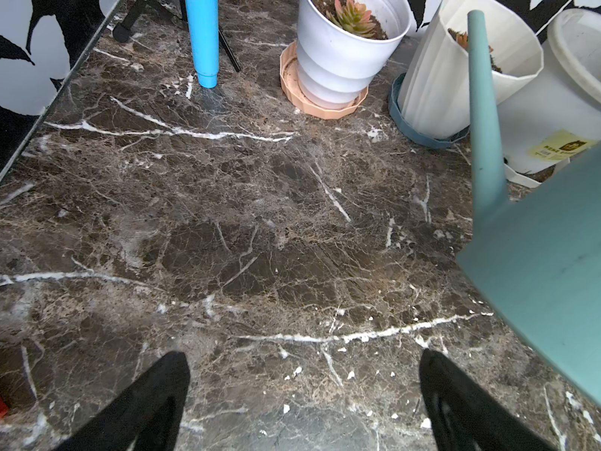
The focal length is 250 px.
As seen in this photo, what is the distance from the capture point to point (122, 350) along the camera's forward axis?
0.230 meters

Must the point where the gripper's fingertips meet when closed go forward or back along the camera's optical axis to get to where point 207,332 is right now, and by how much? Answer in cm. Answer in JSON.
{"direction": "forward", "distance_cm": 15.0}

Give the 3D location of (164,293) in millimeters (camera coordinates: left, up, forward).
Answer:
(133, -62, 251)

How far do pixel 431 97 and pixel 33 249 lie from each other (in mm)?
462

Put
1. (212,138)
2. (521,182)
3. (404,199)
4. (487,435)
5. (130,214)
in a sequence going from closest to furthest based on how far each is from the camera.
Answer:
(487,435)
(130,214)
(212,138)
(404,199)
(521,182)

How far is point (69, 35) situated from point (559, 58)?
0.626 m

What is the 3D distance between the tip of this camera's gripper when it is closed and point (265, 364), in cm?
17.2

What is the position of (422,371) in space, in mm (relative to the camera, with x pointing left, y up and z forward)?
(-46, -51, 96)

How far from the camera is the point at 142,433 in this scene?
73 millimetres

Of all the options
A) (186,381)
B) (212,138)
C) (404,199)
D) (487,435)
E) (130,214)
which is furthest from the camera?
(404,199)

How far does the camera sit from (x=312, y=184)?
32.2cm

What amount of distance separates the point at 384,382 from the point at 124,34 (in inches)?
19.98

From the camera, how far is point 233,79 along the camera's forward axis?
355mm

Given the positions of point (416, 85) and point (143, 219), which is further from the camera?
point (416, 85)

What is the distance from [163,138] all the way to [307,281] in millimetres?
235

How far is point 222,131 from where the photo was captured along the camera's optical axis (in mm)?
324

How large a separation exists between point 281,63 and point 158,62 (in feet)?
0.547

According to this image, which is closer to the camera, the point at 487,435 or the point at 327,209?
the point at 487,435

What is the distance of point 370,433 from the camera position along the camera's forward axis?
24.3 cm

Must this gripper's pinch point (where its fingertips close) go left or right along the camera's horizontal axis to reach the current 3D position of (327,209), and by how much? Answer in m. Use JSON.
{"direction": "right", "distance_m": 0.033}

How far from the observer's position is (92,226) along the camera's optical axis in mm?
259

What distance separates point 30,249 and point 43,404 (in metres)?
0.128

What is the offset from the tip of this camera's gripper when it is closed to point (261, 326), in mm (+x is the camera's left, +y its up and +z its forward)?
(40, -46, 161)

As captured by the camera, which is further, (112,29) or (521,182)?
(521,182)

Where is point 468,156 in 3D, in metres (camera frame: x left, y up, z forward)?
(-0.263, 0.101, 0.391)

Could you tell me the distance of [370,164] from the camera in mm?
350

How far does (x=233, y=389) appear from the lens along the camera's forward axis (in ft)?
0.772
